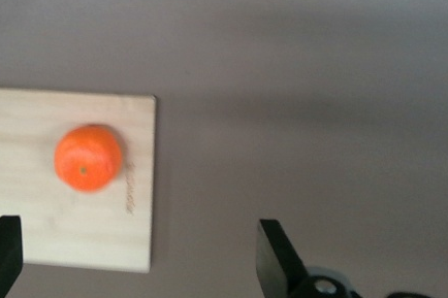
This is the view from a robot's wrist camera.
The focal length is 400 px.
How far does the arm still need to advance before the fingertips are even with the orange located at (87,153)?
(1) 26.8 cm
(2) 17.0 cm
(1) 26.8 cm
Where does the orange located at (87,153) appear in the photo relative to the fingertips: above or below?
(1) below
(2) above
(2) above
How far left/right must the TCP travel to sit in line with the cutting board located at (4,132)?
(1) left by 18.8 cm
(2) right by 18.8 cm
(1) left by 18.8 cm
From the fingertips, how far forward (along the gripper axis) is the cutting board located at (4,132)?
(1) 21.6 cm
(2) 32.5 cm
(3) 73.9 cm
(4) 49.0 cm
(2) 32.5 cm
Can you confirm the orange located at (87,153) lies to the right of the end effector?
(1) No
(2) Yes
(1) No
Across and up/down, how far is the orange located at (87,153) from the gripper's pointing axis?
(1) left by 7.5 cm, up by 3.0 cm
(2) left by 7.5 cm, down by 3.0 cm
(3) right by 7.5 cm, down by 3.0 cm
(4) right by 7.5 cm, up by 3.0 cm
(2) left by 7.5 cm, down by 3.0 cm
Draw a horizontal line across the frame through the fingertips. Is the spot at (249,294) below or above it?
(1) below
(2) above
(1) below
